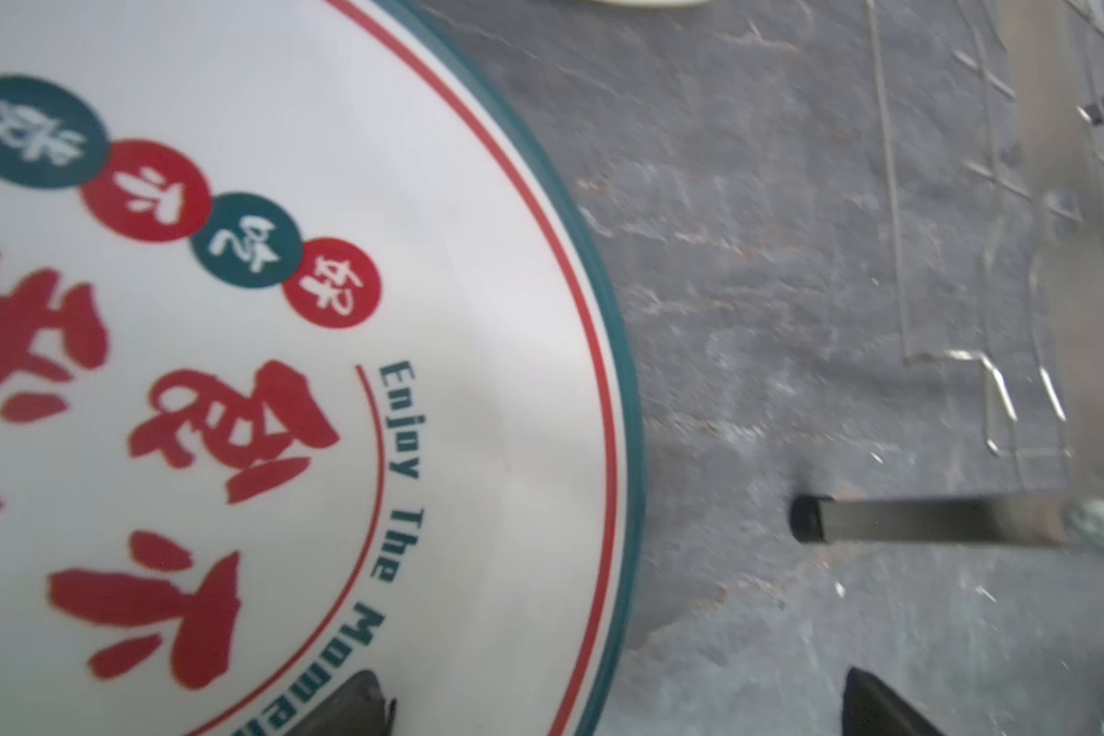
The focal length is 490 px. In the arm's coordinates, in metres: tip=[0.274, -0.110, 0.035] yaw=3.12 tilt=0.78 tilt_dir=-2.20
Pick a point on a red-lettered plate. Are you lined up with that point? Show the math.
Red-lettered plate: pixel (449, 270)
Going straight down, the gripper lands at: (551, 654)
Offset right in the picture ≈ -0.029 m
Offset up in the picture ≈ 0.083 m
Picture right, in the arm's axes = (cos(yaw), sin(yaw)) = (cos(3.12), sin(3.12)) = (-1.000, 0.022)
Picture up, in the arm's axes = (-sin(yaw), cos(yaw)) = (-0.022, -1.000)
Move = offset right * picture right + offset up * picture up = -0.029 * (-1.000, 0.022) + 0.083 * (-0.022, -1.000) = (0.027, -0.084) m
Goal = tip + move = (0.274, -0.110) + (0.027, -0.084) = (0.301, -0.194) m
Length of the move = sqrt(0.027^2 + (-0.084)^2) = 0.088 m
Lined up (within 0.02 m)? 0.088 >= 0.02, so no
